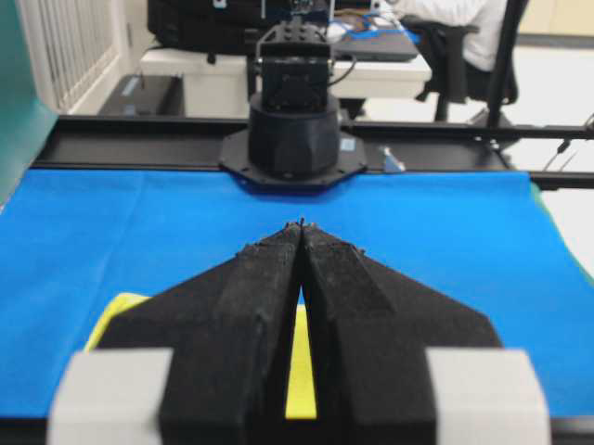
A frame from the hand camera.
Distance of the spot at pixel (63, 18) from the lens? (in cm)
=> 124.3 cm
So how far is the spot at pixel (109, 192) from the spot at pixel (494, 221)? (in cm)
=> 49.2 cm
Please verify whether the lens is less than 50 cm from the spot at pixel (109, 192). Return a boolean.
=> False
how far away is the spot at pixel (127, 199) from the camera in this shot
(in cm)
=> 76.3 cm
